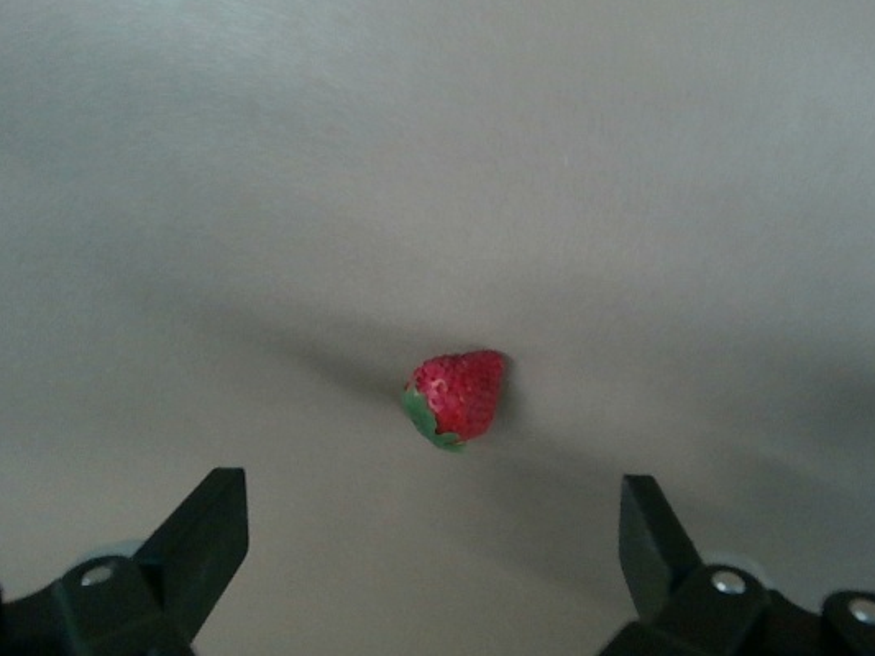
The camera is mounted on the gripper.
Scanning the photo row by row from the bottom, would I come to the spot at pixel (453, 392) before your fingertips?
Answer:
No.
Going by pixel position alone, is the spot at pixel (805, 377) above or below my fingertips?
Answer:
The spot at pixel (805, 377) appears above the fingertips in the picture.
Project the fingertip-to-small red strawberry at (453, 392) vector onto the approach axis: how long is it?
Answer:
I'd say 43 millimetres.
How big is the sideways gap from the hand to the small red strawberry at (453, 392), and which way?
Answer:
Something like 4 millimetres right.
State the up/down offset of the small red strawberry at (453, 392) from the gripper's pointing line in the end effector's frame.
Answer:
Approximately 19 millimetres up.
